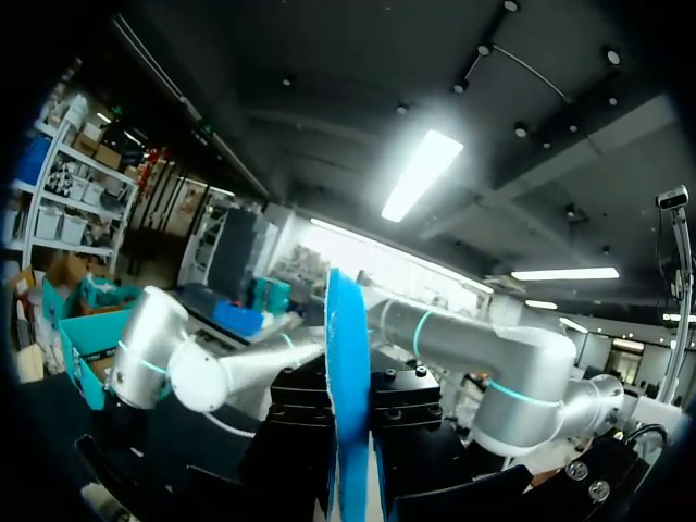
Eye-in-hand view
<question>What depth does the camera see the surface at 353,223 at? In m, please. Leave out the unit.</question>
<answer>6.26</answer>
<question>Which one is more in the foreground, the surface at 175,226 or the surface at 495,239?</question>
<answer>surface at 175,226</answer>
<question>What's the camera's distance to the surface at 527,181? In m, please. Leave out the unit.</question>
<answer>1.96</answer>
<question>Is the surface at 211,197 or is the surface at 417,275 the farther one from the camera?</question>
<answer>surface at 417,275</answer>
